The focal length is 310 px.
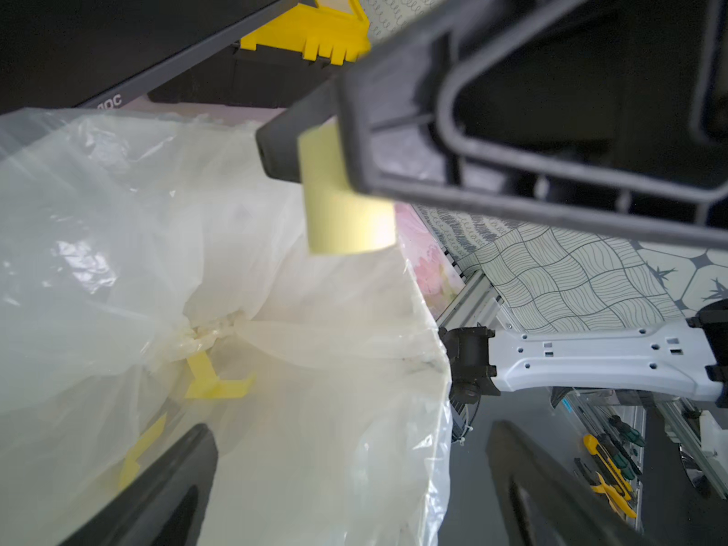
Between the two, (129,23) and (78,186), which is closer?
(78,186)

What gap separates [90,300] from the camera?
0.403 ft

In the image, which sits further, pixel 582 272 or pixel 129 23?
pixel 582 272

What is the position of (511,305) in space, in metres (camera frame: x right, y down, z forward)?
(0.350, 0.071, 0.745)

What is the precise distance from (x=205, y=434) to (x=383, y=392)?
0.124m

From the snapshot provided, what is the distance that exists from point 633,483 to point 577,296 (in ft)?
1.427

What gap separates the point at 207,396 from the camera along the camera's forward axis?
0.310 meters

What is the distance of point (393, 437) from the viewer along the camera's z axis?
0.550 feet

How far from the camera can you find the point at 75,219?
0.115 meters

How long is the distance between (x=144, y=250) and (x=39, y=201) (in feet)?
0.130

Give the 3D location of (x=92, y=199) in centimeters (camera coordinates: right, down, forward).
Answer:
(-11.1, -2.8, 12.0)

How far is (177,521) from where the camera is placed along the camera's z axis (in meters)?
0.080

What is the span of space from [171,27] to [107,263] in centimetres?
22.1

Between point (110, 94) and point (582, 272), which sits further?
point (582, 272)

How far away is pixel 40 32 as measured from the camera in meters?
0.161

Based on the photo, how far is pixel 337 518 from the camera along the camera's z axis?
0.152 meters

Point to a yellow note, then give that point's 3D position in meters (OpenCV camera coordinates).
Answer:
[337, 208], at (-0.005, -0.011, 0.057)

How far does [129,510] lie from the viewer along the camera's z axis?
0.208ft
